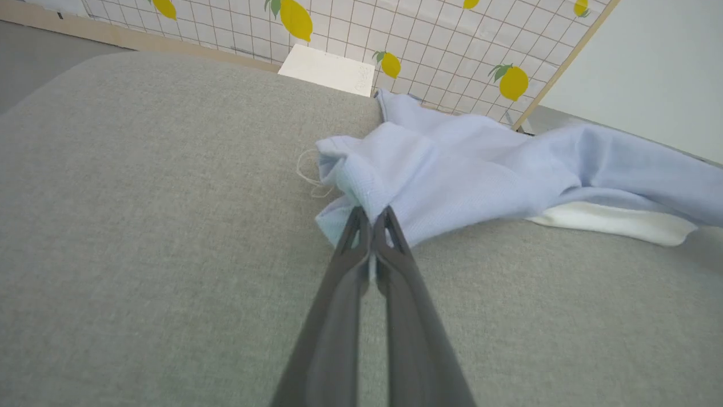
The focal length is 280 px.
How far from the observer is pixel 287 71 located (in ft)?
2.09

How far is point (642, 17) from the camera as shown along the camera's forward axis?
70.4 cm

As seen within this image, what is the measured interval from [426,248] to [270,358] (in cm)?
10.9

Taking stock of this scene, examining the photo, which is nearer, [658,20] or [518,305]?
[518,305]

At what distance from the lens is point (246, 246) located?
160 mm

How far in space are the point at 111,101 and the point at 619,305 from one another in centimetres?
41.3

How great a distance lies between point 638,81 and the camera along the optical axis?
850mm

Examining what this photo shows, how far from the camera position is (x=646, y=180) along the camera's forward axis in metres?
0.21

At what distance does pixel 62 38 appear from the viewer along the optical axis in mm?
726

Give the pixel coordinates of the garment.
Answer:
(453, 168)

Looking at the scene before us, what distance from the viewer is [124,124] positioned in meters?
0.20

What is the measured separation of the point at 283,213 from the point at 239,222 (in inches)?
1.05

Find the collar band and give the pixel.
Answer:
(613, 222)

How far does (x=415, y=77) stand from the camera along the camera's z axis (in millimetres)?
740

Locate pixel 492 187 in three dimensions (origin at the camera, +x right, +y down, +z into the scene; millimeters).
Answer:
(71, -9, 149)

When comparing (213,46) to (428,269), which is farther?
(213,46)

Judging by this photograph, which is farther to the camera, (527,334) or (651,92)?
(651,92)

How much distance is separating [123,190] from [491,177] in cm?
21.9

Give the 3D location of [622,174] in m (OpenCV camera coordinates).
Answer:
(0.212, -0.024, 0.217)
